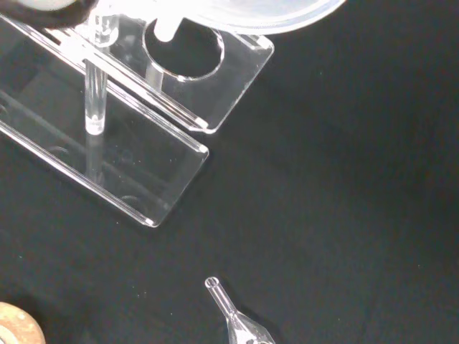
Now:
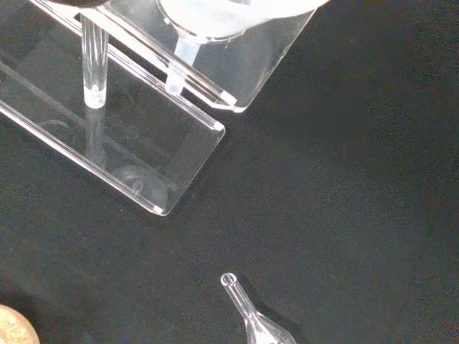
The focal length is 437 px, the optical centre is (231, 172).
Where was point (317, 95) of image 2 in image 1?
[290, 121]
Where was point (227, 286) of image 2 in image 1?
[211, 288]
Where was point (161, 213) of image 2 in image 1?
[152, 224]
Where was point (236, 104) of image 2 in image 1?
[207, 127]
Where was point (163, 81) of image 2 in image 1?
[154, 110]
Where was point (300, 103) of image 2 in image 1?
[275, 128]
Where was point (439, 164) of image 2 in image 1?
[401, 181]
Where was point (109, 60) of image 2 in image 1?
[108, 94]
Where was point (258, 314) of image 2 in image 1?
[238, 313]
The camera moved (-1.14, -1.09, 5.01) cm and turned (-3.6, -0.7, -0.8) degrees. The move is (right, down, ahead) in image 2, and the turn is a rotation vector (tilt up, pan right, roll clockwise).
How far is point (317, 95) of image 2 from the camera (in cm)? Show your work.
Same point in image 1: (290, 121)
Lens distortion: small
With the camera's turn undone = (290, 121) rotated by (3.6, 0.7, 0.8) degrees = (297, 94)
Parallax in x = 297 - 317 = -20 px
Pixels from centre = 297 - 231 = 66 px
Depth = (focal length · move right - pixels from centre · move ahead) / parallax = (437 · (-1.14) - 66 · 5.01) / (-20) = (-498.18 - 330.66) / (-20) = -828.84 / (-20) = 41.4 cm
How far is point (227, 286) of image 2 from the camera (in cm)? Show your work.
Same point in image 1: (211, 288)
Lens distortion: small
With the camera's turn undone = (211, 288) rotated by (3.6, 0.7, 0.8) degrees = (215, 259)
Parallax in y = 259 - 286 = -27 px
Pixels from centre = 259 - 172 = 87 px
Depth = (focal length · move down - pixels from centre · move ahead) / parallax = (437 · (-1.09) - 87 · 5.01) / (-27) = (-476.33 - 435.87) / (-27) = -912.2 / (-27) = 33.8 cm
